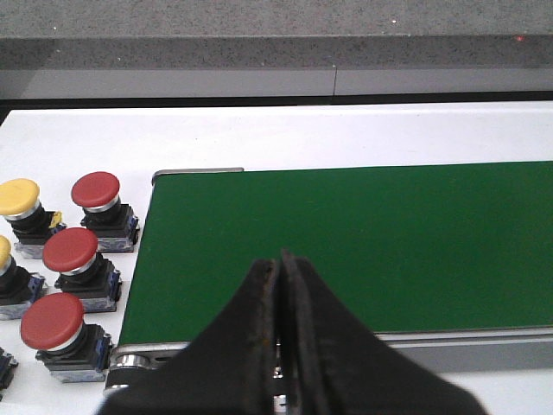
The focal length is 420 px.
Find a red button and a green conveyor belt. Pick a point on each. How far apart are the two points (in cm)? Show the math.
Red button: at (53, 320), depth ~ 27.0 cm
Green conveyor belt: at (425, 248), depth ~ 30.9 cm
Gap across the image ~ 25.3 cm
Depth gap = 30.9 - 27.0 = 3.9 cm
Total distance = sqrt(gap across the image**2 + depth gap**2) = sqrt(25.3**2 + 3.9**2) = 25.6 cm
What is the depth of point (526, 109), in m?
0.533
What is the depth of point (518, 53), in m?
0.496
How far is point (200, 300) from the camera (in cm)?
28.4
